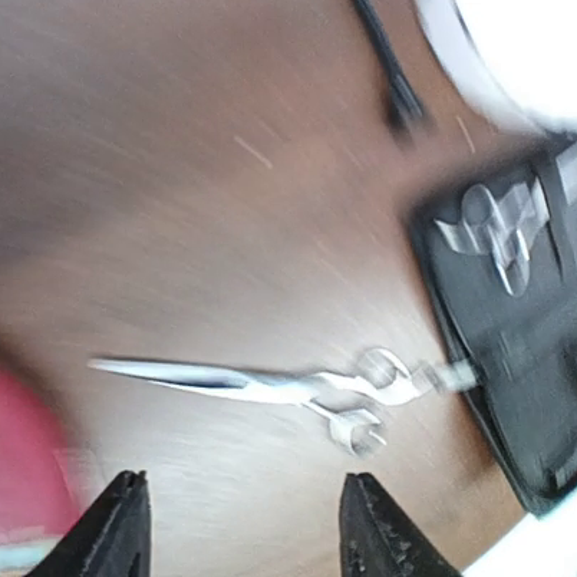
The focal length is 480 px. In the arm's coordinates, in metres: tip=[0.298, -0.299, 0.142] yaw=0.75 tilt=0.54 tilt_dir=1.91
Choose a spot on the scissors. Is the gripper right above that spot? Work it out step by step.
Scissors: pixel (382, 379)
Where the gripper would land: (180, 374)
Offset right in the image ≈ 0.108 m
Offset up in the image ≈ -0.009 m
Image right, in the arm's axes = (cos(yaw), sin(yaw)) = (cos(0.75), sin(0.75)) = (0.732, 0.682)
Image up, in the arm's axes = (-sin(yaw), cos(yaw)) = (-0.682, 0.732)
Move = offset right * image right + offset up * image up = 0.108 * (0.732, 0.682) + (-0.009) * (-0.682, 0.732) = (0.085, 0.067) m
Target = tip + move = (0.298, -0.299) + (0.085, 0.067) = (0.383, -0.232) m
Length of the move = sqrt(0.085^2 + 0.067^2) = 0.108 m
Lined up (within 0.02 m)? 0.108 >= 0.02, so no
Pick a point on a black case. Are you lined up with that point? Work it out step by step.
Black case: pixel (570, 358)
Where the gripper would land: (180, 374)
Offset right in the image ≈ 0.246 m
Offset up in the image ≈ -0.009 m (measured in the arm's xy plane; from this camera angle, the point appears above the landing spot)
Image right, in the arm's axes = (cos(yaw), sin(yaw)) = (cos(0.75), sin(0.75)) = (0.732, 0.682)
Image up, in the arm's axes = (-sin(yaw), cos(yaw)) = (-0.682, 0.732)
Move = offset right * image right + offset up * image up = 0.246 * (0.732, 0.682) + (-0.009) * (-0.682, 0.732) = (0.186, 0.161) m
Target = tip + move = (0.298, -0.299) + (0.186, 0.161) = (0.484, -0.138) m
Length of the move = sqrt(0.186^2 + 0.161^2) = 0.246 m
Lined up (within 0.02 m)? 0.246 >= 0.02, so no
